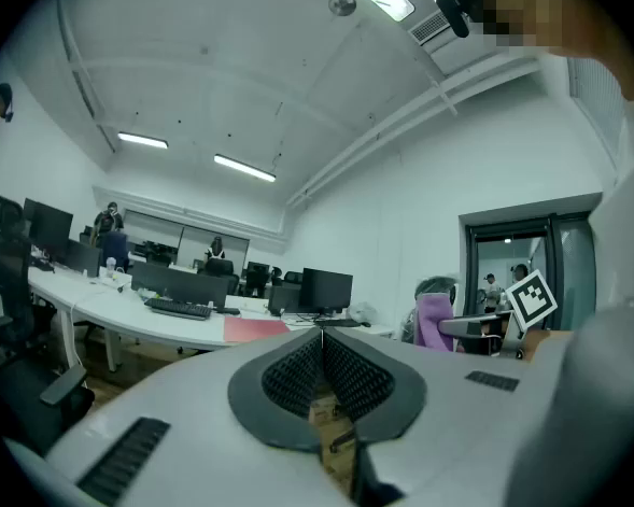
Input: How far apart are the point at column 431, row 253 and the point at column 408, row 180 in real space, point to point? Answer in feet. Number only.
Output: 3
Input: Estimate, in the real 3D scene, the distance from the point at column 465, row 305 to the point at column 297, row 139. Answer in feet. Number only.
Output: 11
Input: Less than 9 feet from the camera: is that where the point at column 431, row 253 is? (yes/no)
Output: yes
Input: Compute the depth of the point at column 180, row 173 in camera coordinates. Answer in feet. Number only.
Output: 10
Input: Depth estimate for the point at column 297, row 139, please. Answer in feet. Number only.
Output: 8
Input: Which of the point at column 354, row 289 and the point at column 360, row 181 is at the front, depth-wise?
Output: point at column 354, row 289
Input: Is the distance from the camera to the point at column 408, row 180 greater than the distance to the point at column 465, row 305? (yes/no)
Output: yes
